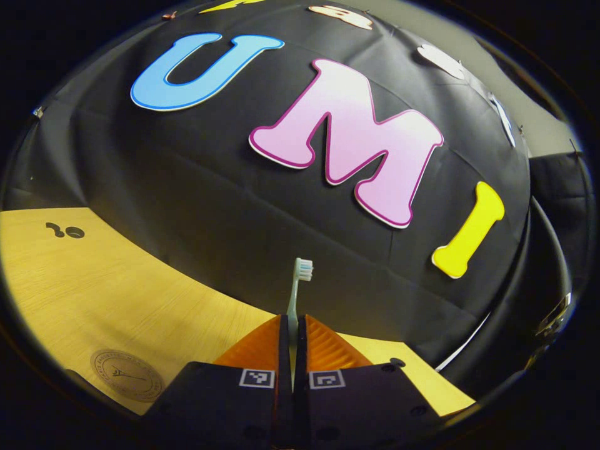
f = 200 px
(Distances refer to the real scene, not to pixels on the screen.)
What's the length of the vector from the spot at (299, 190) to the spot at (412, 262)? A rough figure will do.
roughly 31 cm
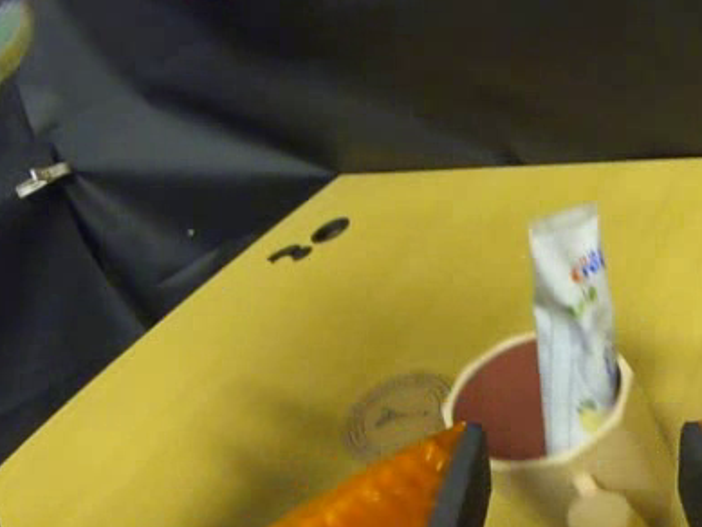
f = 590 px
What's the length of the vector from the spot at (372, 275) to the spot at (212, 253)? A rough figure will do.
roughly 59 cm
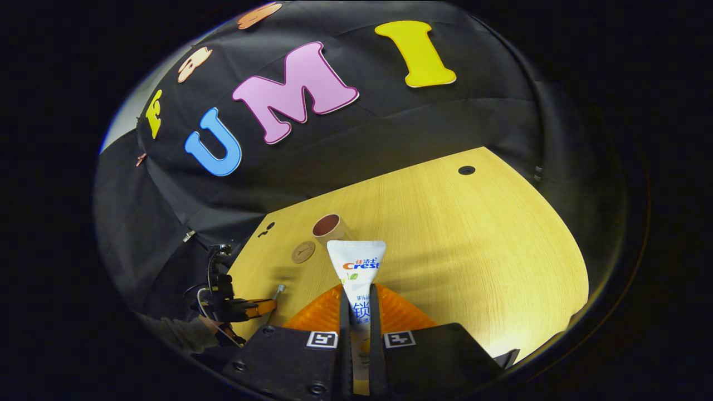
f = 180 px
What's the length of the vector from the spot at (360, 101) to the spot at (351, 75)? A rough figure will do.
roughly 10 cm
